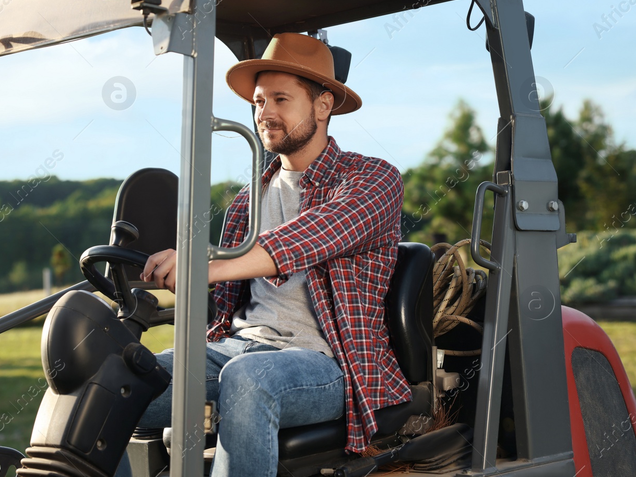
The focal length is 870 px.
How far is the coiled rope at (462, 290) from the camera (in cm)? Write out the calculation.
Edges: (458, 241), (460, 356)
Physical span: about 36.2 cm
Apparent span = sqrt((460 - 458)^2 + (356 - 241)^2) = 115 px
Depth = focal length * physical span / apparent span = 870 * 36.2 / 115 = 273.9 cm
